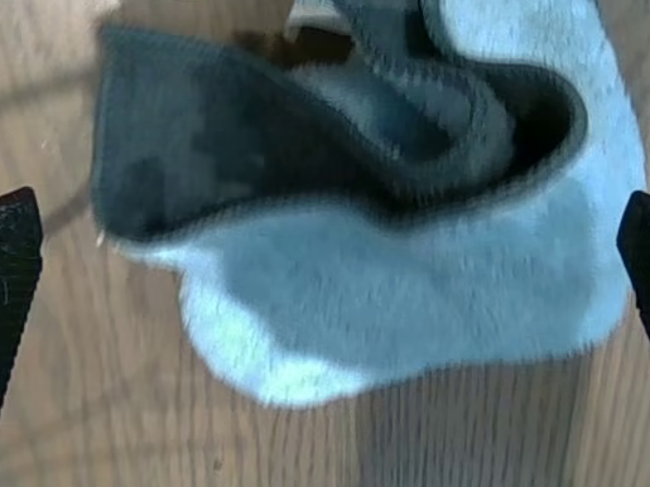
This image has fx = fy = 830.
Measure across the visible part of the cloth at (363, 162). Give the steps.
True span ~ 13.4 cm
Edge pixels: (108, 237), (624, 87)
Span in the image = sqrt((624 - 108)**2 + (237 - 87)**2) = 537 px
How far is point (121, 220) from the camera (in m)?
0.210
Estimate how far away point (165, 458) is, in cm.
30.6
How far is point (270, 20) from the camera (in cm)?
22.7
